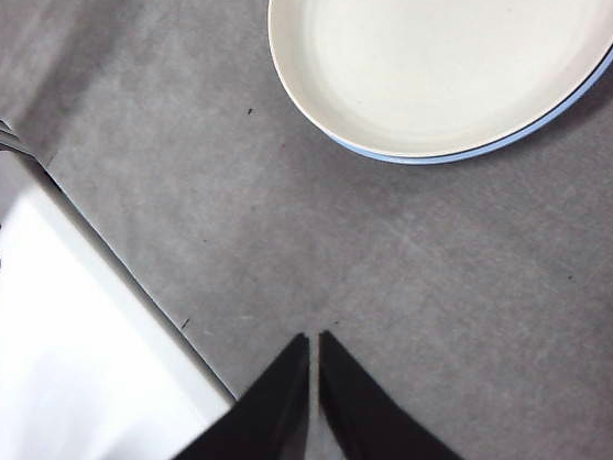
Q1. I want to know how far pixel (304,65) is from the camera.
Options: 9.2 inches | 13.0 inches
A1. 13.0 inches

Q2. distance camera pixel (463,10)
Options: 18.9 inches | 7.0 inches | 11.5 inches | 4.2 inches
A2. 11.5 inches

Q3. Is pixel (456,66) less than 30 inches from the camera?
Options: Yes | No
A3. Yes

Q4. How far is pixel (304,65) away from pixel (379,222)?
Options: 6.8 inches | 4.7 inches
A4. 4.7 inches

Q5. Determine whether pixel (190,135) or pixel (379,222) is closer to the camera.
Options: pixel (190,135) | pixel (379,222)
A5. pixel (379,222)

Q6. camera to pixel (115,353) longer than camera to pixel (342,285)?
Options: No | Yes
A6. Yes

